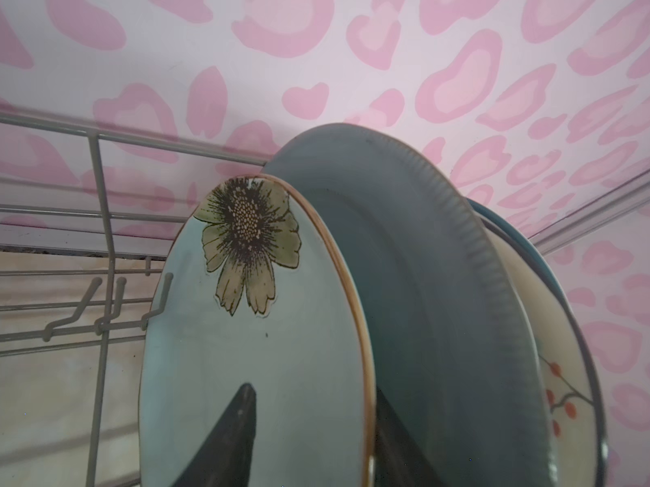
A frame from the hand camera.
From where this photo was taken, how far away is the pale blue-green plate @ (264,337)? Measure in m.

0.13 m

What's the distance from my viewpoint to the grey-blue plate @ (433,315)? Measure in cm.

9 cm

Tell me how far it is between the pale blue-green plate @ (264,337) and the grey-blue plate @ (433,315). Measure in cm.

8 cm

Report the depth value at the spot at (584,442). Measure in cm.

11 cm

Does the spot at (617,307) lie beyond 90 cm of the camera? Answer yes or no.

no

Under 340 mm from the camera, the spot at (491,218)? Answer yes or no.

yes

